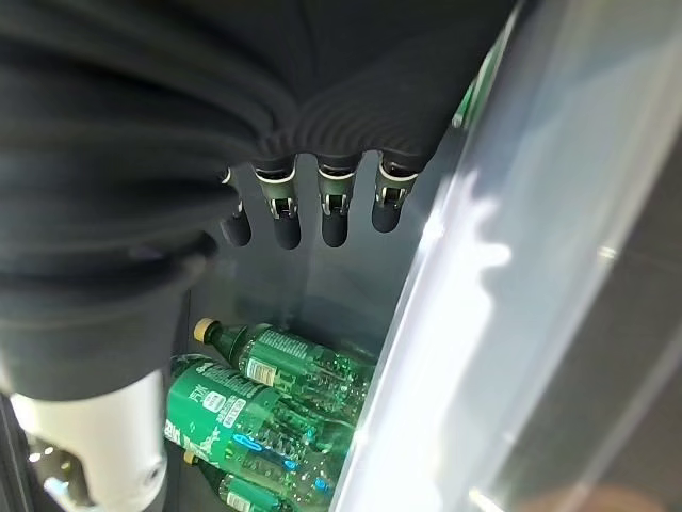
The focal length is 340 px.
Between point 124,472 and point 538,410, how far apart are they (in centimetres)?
12.2

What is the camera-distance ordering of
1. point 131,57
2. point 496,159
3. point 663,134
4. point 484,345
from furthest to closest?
point 484,345
point 496,159
point 663,134
point 131,57

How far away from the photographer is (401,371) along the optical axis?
0.112 meters

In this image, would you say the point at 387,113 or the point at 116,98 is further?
the point at 387,113

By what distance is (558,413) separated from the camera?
108 mm

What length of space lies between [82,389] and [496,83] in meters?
0.111

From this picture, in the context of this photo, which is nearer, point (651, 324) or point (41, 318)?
point (41, 318)

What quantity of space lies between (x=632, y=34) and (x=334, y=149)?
6.1cm

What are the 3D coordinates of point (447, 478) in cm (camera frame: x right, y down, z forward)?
(4.3, 7.3, 11.9)

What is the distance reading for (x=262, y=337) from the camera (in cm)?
30.1

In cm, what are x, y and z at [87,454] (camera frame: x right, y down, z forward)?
(-5.1, 4.0, 7.3)

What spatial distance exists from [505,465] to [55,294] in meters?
0.137

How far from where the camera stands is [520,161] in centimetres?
8.3

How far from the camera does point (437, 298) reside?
4.13 inches

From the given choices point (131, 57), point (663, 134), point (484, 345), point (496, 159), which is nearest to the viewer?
point (131, 57)

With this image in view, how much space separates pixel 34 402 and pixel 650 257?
134mm

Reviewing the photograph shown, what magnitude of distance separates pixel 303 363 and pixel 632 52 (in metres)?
0.265

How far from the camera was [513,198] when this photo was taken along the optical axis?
0.090 metres

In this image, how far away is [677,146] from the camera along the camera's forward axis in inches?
3.35

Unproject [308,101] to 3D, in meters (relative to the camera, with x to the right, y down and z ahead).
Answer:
(-0.003, -0.031, 0.062)

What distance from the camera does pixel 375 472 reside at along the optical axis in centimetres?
11.7

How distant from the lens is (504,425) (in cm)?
11.4

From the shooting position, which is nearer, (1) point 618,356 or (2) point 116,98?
(2) point 116,98
